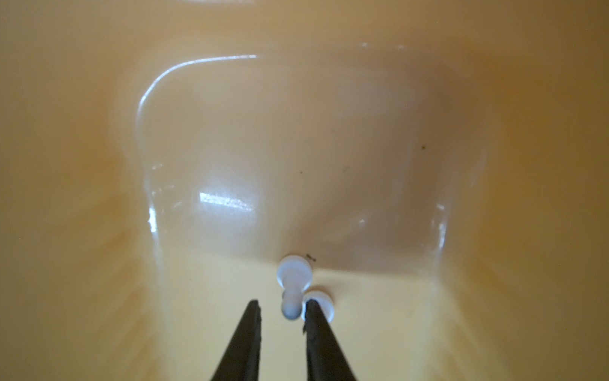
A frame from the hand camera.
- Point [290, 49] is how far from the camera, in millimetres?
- The depth of point [290, 49] is 85mm.
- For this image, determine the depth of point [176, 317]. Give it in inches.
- Relative to the camera, point [176, 317] sits at a depth of 5.2in.
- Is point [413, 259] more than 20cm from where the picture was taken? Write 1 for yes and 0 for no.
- 0
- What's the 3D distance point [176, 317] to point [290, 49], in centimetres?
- Taking depth into account, point [176, 317] and point [290, 49] are 13.3cm apart.
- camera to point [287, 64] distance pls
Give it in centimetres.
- Point [287, 64] appears at a camera distance of 8.6cm.
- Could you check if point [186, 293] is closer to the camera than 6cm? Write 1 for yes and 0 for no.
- 0
